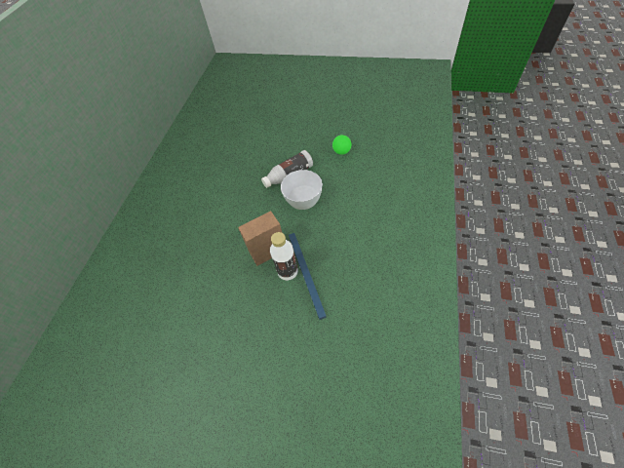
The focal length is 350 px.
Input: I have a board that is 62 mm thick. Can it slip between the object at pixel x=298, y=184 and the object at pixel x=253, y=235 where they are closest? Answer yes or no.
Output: yes
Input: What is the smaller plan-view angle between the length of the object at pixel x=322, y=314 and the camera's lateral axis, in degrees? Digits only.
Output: 71
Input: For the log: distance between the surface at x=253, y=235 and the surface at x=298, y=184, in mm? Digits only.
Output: 277
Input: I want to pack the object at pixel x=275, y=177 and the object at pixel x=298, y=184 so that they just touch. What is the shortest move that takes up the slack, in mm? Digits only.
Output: 18
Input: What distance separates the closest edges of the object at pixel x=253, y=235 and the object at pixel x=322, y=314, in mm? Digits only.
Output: 16
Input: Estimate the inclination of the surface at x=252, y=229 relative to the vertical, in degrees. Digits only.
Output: 90
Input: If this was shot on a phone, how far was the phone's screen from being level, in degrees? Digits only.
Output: 34
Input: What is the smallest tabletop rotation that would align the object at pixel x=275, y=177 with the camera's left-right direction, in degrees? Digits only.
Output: 36
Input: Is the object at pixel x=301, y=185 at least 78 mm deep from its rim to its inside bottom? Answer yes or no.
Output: no
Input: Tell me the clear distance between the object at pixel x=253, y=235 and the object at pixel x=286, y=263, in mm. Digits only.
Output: 28
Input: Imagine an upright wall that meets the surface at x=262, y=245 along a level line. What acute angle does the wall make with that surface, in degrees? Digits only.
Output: 0
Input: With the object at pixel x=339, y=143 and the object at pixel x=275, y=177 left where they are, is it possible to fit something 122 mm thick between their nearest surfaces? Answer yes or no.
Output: no
